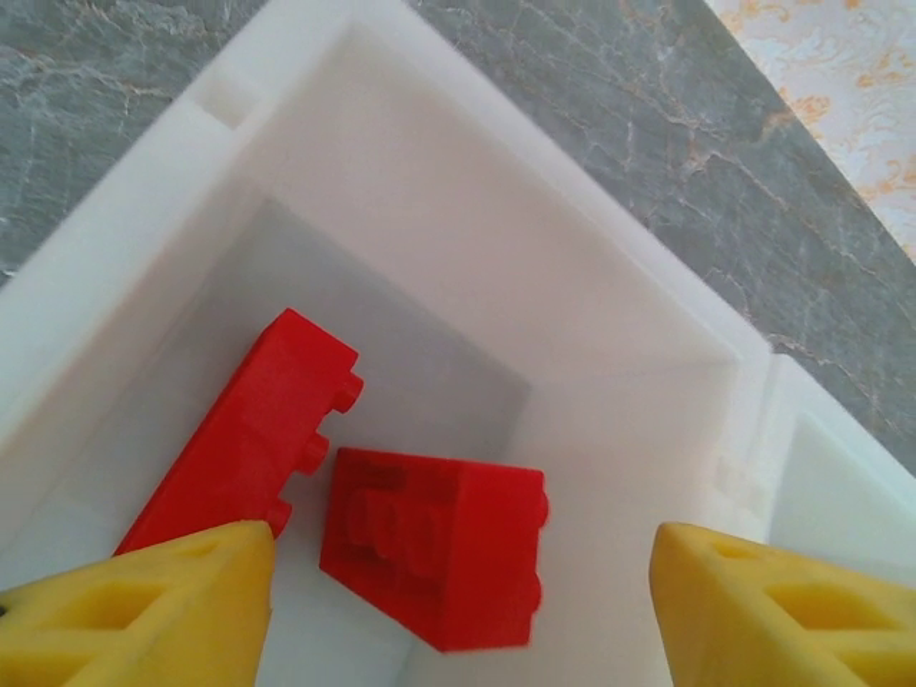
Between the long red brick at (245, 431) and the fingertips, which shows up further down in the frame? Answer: the fingertips
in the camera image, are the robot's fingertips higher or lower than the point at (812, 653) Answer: higher
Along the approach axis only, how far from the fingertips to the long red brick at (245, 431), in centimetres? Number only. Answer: 2.4
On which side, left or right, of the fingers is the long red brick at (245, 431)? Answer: left
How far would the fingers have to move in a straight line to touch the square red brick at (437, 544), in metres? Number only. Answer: 0.008
